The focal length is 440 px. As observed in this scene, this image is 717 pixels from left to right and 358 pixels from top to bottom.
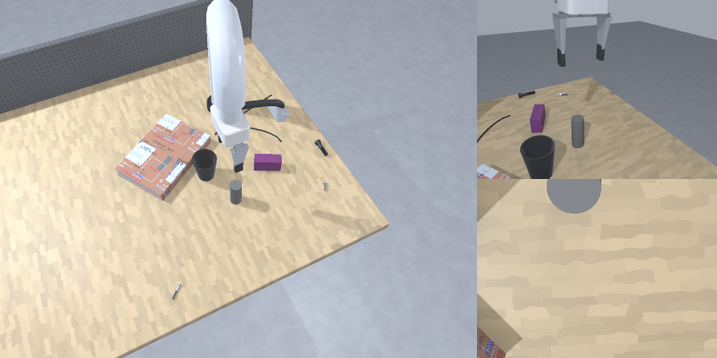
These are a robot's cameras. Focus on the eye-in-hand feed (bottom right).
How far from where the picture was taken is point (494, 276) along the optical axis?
37.3cm

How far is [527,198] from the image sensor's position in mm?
341

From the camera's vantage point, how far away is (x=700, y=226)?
352mm

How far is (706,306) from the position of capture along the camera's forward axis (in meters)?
0.388

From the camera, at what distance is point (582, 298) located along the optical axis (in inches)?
15.11

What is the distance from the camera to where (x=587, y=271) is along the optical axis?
0.371 m

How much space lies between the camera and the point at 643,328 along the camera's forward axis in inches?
15.69

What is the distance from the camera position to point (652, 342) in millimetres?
406

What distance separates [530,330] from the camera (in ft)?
1.312
